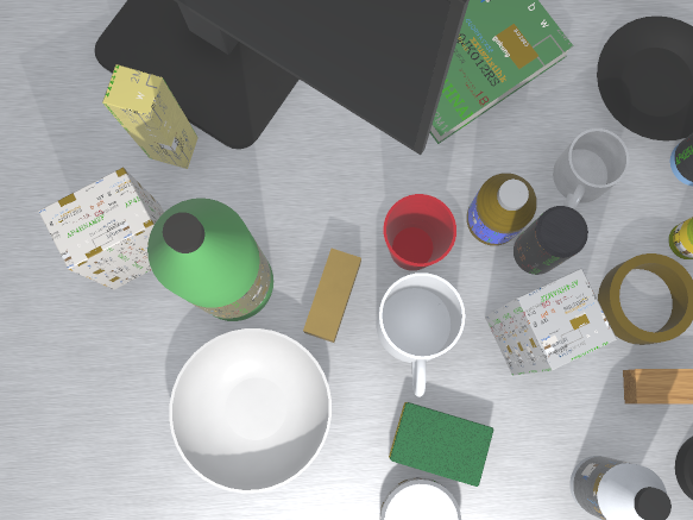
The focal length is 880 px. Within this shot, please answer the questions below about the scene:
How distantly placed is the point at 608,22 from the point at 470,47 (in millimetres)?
183

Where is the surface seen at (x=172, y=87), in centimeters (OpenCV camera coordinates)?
(-20.0, -19.9, 102.2)

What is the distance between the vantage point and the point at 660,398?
0.93m

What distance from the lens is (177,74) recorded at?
1.02 metres

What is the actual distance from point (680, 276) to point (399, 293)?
0.31 metres

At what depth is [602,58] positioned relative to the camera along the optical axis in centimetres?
101.7

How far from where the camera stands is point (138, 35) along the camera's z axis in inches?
40.64

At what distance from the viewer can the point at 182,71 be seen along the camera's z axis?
102.5 cm

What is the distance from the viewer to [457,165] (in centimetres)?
101.7

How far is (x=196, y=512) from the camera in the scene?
96.1 cm

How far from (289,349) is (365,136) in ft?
0.86

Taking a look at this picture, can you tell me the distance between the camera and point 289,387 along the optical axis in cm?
97.5

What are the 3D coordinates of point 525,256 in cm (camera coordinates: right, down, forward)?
(19.4, -0.4, 94.2)

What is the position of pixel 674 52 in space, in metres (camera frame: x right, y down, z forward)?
(0.394, -0.249, 1.033)

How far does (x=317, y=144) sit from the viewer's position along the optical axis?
3.352 ft
